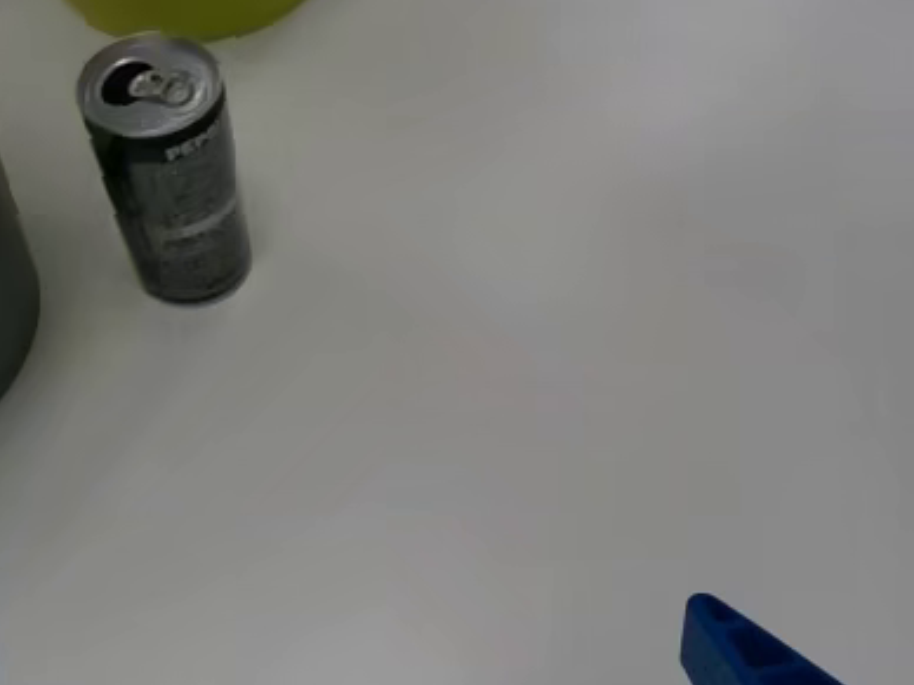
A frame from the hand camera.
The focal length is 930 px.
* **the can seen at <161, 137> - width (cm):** 5
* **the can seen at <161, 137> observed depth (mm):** 320
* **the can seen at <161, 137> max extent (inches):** 4
